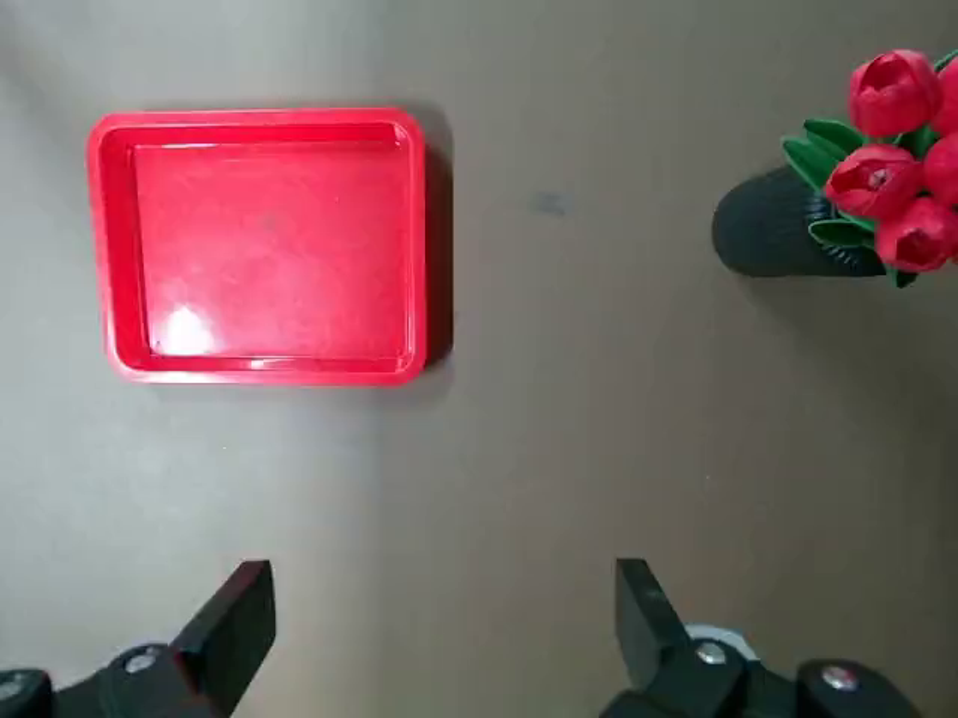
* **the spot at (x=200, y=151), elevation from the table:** 0 mm
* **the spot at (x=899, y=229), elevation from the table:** 304 mm
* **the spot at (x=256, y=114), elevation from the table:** 29 mm
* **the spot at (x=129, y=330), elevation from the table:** 15 mm
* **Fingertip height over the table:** 442 mm
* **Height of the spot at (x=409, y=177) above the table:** 29 mm
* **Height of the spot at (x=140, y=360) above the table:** 16 mm
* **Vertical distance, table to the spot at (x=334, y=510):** 0 mm
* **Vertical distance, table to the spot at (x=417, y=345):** 32 mm
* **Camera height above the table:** 587 mm
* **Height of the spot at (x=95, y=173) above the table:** 31 mm
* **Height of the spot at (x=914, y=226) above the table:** 308 mm
